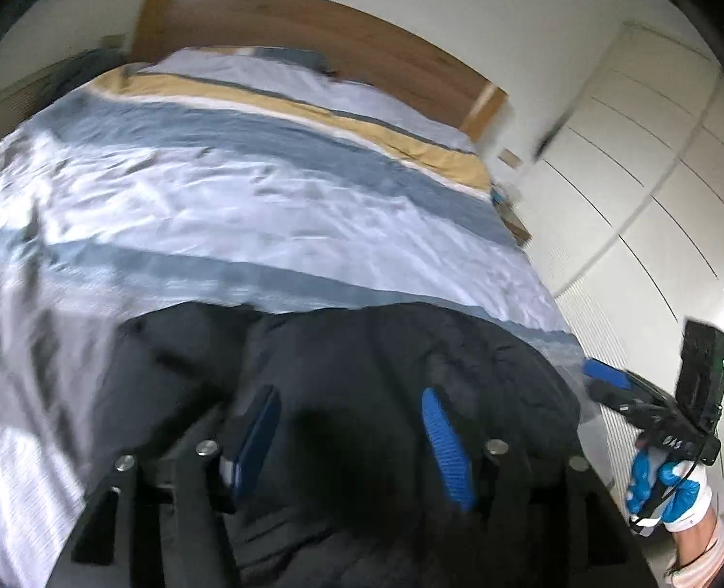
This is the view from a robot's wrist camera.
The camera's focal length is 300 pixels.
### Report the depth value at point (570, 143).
127.9 cm

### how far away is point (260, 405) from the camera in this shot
9.5 cm

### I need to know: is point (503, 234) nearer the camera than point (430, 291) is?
Nope

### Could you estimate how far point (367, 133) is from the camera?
94.2 cm

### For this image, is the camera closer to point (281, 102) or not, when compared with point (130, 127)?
Nope

